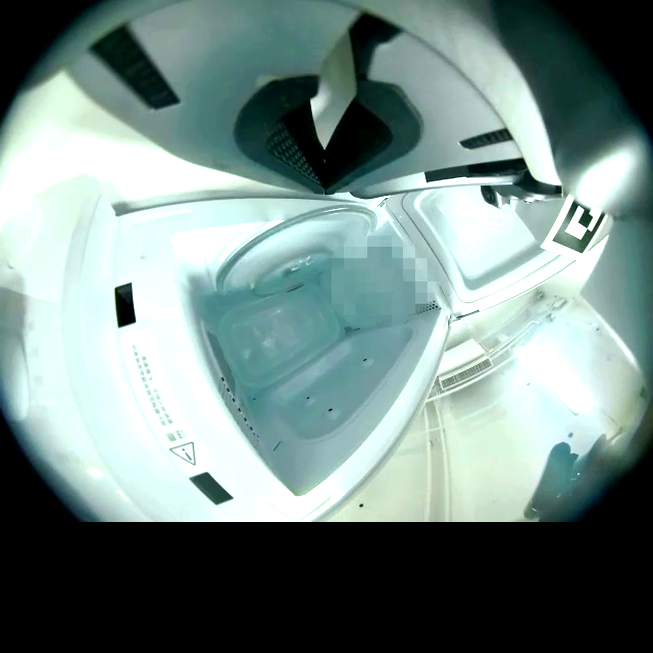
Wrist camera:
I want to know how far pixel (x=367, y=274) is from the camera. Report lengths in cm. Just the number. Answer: 32
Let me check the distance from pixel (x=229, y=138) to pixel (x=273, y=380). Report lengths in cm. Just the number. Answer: 35
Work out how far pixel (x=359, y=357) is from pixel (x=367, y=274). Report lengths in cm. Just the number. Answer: 17
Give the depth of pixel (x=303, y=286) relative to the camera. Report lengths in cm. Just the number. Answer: 40
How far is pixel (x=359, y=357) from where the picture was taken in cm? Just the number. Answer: 25
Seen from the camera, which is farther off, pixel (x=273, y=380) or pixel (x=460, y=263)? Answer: pixel (x=273, y=380)
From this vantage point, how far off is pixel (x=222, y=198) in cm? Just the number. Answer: 12
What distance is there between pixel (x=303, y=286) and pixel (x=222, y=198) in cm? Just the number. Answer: 30
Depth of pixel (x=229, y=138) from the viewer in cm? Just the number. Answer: 4
